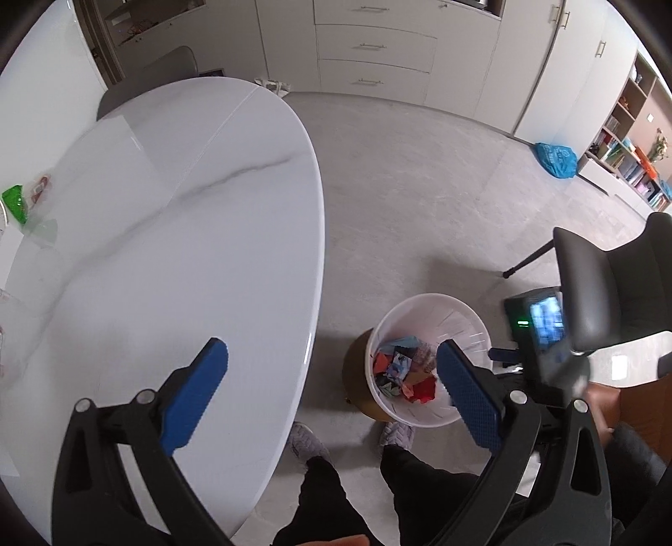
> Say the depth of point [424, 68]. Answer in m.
approx. 1.238 meters
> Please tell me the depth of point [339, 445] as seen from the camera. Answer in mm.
approx. 803 millimeters
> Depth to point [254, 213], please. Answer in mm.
approx. 302 millimeters
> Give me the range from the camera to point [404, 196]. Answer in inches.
approx. 48.5 inches
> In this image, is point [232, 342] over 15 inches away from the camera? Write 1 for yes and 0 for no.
0
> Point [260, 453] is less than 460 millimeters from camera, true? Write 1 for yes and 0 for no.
1
